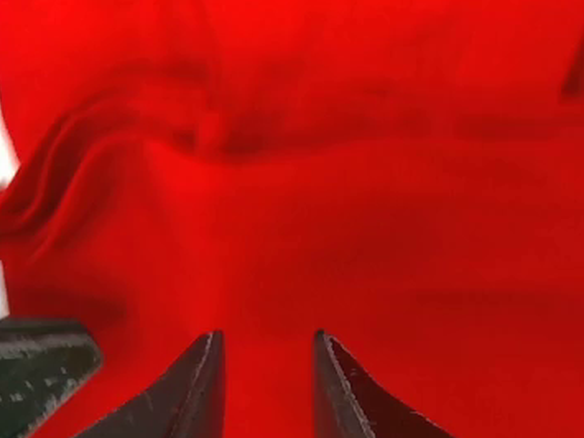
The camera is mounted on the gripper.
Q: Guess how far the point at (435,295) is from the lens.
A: About 174 millimetres from the camera.
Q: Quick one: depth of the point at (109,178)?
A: About 184 millimetres from the camera.
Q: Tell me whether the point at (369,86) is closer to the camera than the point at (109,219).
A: yep
